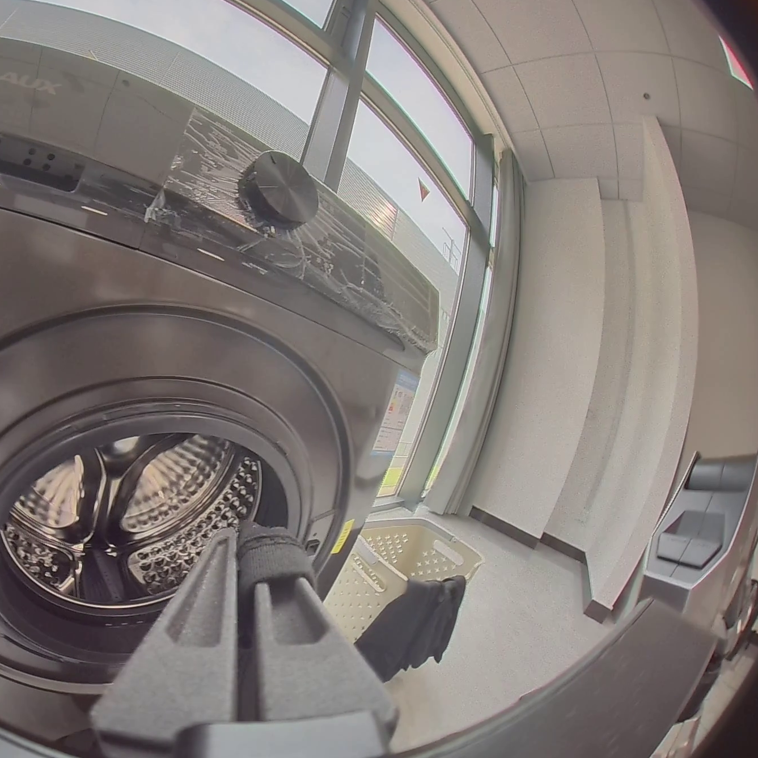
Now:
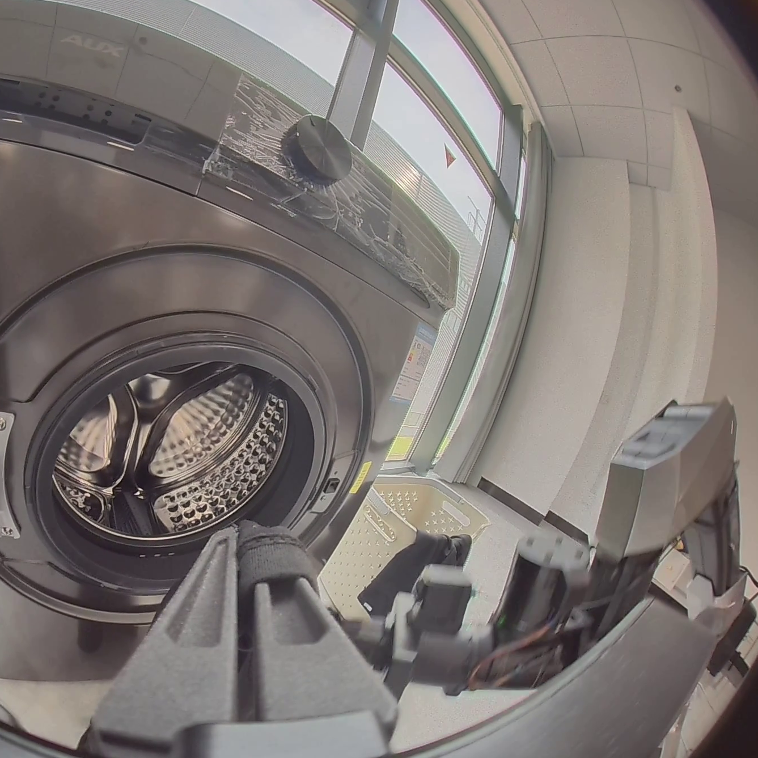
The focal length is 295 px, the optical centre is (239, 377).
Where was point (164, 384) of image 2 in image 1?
[131, 439]
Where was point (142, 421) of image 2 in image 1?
[111, 475]
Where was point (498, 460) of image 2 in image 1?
[488, 487]
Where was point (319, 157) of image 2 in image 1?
[281, 198]
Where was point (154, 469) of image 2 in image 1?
[126, 523]
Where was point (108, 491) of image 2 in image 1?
[78, 547]
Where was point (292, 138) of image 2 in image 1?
[250, 177]
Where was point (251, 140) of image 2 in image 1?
[202, 182]
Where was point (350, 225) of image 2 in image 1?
[319, 272]
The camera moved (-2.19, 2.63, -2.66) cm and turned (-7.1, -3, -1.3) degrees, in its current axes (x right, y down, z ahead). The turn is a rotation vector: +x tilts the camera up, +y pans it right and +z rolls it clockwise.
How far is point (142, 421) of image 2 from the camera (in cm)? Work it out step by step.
In image 1: (111, 475)
Lens distortion: too large to triangulate
Depth ≈ 53.9 cm
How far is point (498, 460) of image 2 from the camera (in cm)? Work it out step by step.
In image 1: (488, 487)
Lens distortion: too large to triangulate
Depth ≈ 168.2 cm
